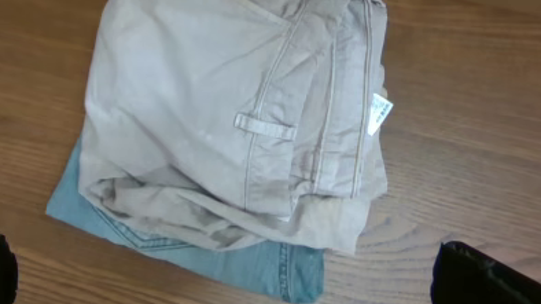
<question>Is it the small white label seen at (381,113) or the khaki shorts seen at (223,99) that's closer to the gripper fingers?</question>
<answer>the khaki shorts</answer>
<question>The folded pale-blue garment seen at (194,251) on the left side of the tool? Return a boolean.</question>
<answer>true</answer>
<question>In gripper-forward terms, how far away is the folded pale-blue garment seen at (194,251) from the tips?</question>
<answer>approximately 228 mm</answer>
